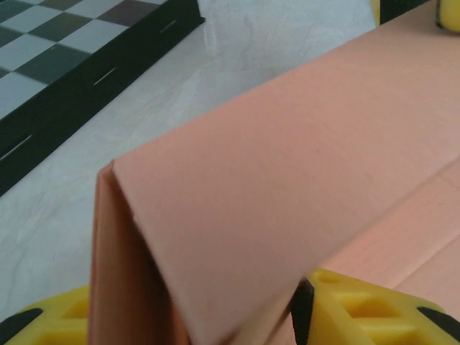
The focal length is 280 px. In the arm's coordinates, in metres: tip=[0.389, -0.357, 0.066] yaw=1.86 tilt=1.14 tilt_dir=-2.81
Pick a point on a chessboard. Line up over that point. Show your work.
Chessboard: at (61, 46)
Where the gripper would land: (238, 312)
Error right in the image ≈ -0.124 m
Error up in the image ≈ 0.177 m
Image right, in the arm's axes = (cos(yaw), sin(yaw)) = (cos(1.86), sin(1.86)) = (-0.285, 0.958)
Image up, in the arm's axes = (-sin(yaw), cos(yaw)) = (-0.958, -0.285)
Move = error right × image right + error up × image up = -0.124 × (-0.285, 0.958) + 0.177 × (-0.958, -0.285) = (-0.134, -0.169) m
Target = tip + move = (0.389, -0.357) + (-0.134, -0.169) = (0.255, -0.526) m
Length of the move = √((-0.134)² + (-0.169)²) = 0.216 m
Lined up before moving (within 0.02 m)? 0.216 ≥ 0.02, so no
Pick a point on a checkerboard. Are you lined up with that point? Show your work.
Checkerboard: at (48, 36)
Where the gripper would land: (238, 312)
Error right in the image ≈ -0.140 m
Error up in the image ≈ 0.195 m
Image right, in the arm's axes = (cos(yaw), sin(yaw)) = (cos(1.86), sin(1.86)) = (-0.285, 0.958)
Image up, in the arm's axes = (-sin(yaw), cos(yaw)) = (-0.958, -0.285)
Move = error right × image right + error up × image up = -0.140 × (-0.285, 0.958) + 0.195 × (-0.958, -0.285) = (-0.147, -0.190) m
Target = tip + move = (0.389, -0.357) + (-0.147, -0.190) = (0.242, -0.547) m
Length of the move = √((-0.147)² + (-0.190)²) = 0.240 m
Lined up (within 0.02 m)? 0.240 ≥ 0.02, so no
